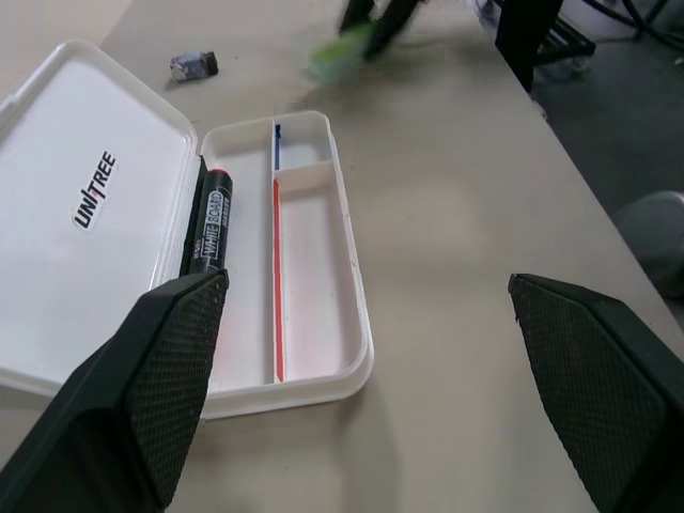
Q: depth of point (177,434)
a: 3 cm
b: 4 cm
c: 2 cm
d: 7 cm
A: d
Q: Is point (457,463) further away from the camera than point (62,249)?
a: No
b: Yes
A: a
Q: From point (578,417), how far is point (633,278)?
a: 26 cm
b: 15 cm
c: 45 cm
A: b
Q: i need the depth for point (633,278)
a: 4 cm
b: 19 cm
c: 9 cm
A: b
Q: Please report the distance between the lens and point (168,299).
a: 4 cm
b: 3 cm
c: 8 cm
d: 1 cm
A: c
Q: Camera-to-point (139,387) range?
a: 6 cm
b: 11 cm
A: a
